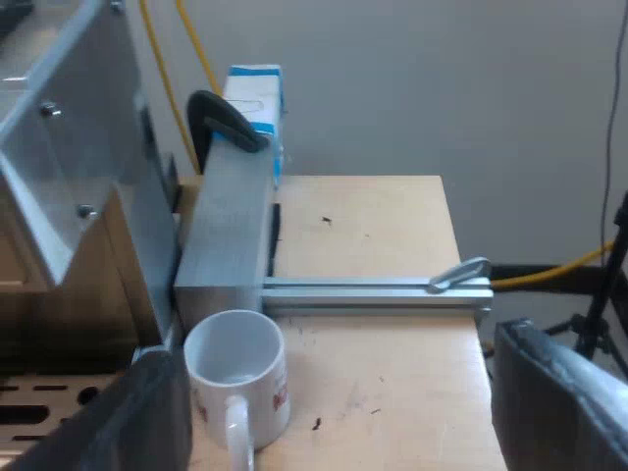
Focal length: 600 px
Between the blue-white carton at (257, 98) and the metal rail at (373, 289), which is nearer the lens?
The metal rail.
Between the black clamp at (226, 123) and the wooden table at (392, 392), which is nearer the lens?
The wooden table.
Between pixel (444, 164) and pixel (150, 182), which is nearer the lens?
Pixel (150, 182).
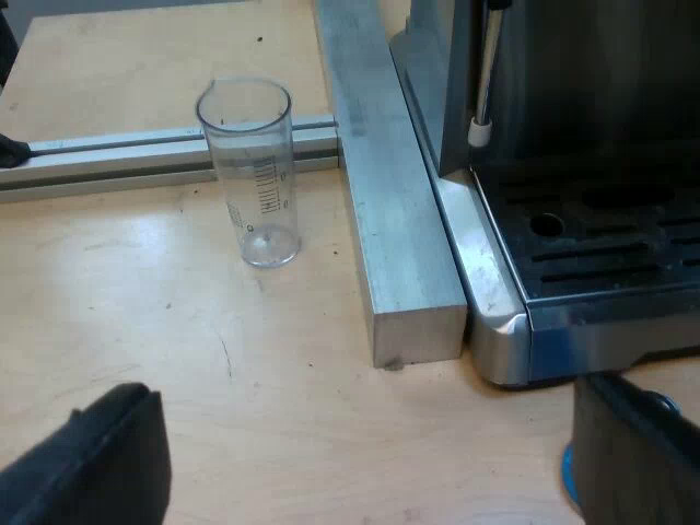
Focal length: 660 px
Between pixel (218, 143) and pixel (587, 403), which is nearer the lens?
Pixel (587, 403).
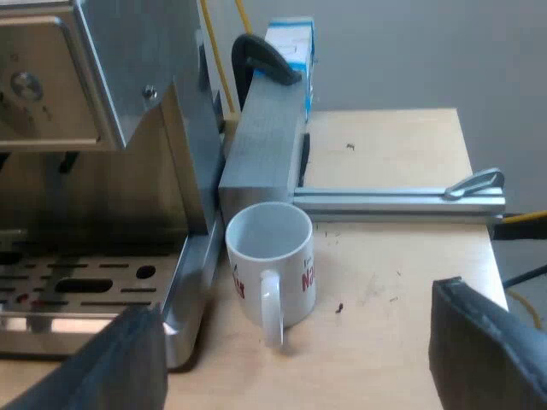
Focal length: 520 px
Between the thick aluminium bar at (261, 137) and the mug at (268, 265), which is nearer the lens?
The mug.
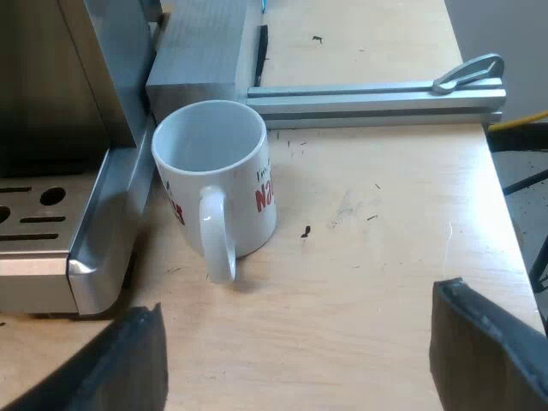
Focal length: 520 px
Between the metal block at (197, 51) and the desk at (378, 256), which is nearer the lens?
The desk.
